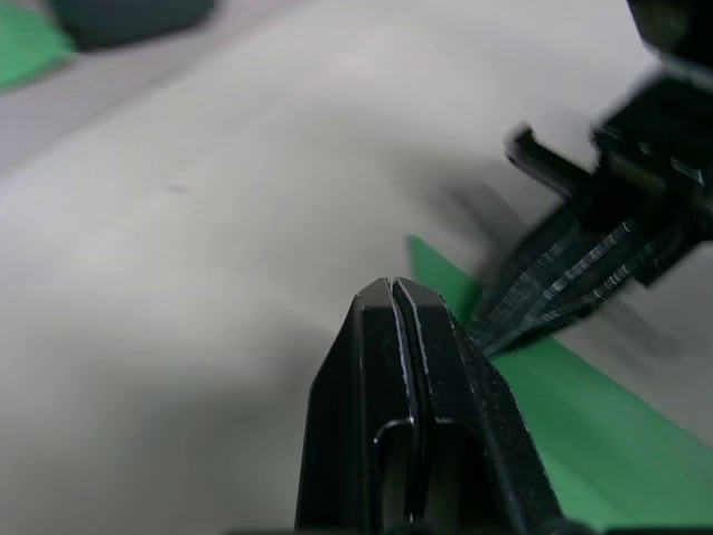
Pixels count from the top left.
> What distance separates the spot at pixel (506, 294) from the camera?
around 15cm
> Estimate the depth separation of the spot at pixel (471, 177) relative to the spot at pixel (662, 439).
around 7cm
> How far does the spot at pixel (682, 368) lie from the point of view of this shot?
around 16cm
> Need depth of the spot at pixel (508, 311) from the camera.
around 14cm
